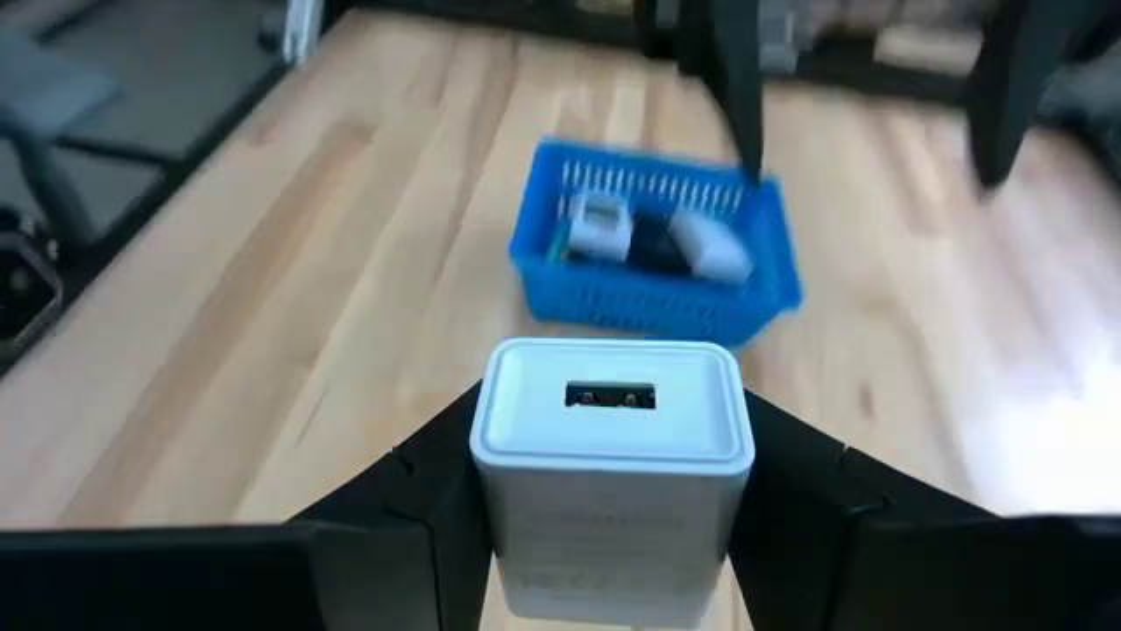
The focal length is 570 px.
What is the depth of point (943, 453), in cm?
30.8
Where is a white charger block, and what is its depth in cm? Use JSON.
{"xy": [613, 446], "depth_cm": 7.2}
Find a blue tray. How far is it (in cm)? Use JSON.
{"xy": [613, 297], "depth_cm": 30.8}
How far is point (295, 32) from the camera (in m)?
0.496
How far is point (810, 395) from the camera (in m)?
0.325
